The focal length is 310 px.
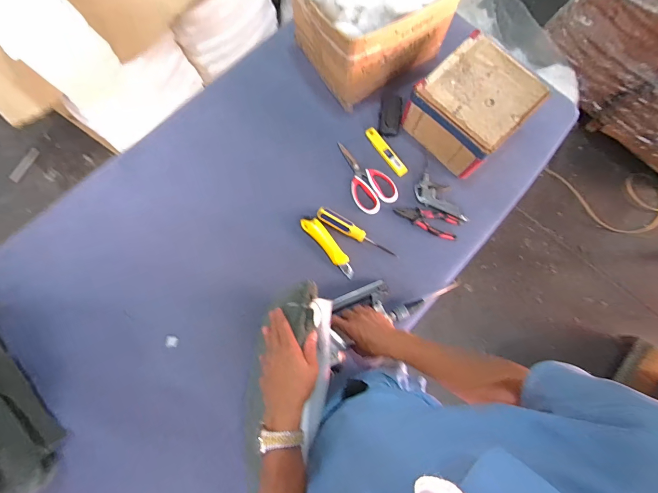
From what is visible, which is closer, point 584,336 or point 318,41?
point 318,41

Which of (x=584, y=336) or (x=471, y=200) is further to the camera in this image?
(x=584, y=336)

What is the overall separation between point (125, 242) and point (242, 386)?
418mm

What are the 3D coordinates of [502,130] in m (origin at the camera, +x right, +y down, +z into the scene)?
(0.362, -0.242, 0.657)

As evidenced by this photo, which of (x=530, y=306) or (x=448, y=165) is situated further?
(x=530, y=306)

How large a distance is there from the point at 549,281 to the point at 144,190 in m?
1.628

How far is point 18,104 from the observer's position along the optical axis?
104.6cm

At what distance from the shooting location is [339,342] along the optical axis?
63.1 centimetres

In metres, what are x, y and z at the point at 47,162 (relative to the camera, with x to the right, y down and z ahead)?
(-1.394, -0.416, 1.556)

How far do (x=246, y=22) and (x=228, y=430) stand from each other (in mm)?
1508

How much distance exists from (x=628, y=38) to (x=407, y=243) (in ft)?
4.602

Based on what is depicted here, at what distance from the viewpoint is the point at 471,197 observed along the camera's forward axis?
2.445ft

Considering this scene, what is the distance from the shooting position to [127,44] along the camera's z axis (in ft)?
3.957

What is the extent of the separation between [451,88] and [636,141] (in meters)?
1.344

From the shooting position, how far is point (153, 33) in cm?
121.0

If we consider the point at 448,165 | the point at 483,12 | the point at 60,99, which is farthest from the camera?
the point at 483,12

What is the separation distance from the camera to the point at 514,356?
4.456 feet

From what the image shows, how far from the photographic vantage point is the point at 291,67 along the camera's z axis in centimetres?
82.8

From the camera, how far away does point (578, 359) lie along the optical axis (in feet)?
4.315

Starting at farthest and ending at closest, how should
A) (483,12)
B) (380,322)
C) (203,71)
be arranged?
(483,12)
(203,71)
(380,322)

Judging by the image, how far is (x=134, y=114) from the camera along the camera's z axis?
1220 mm

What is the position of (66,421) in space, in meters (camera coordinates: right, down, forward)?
(-0.513, 0.341, 0.614)

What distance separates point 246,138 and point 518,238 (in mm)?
1315
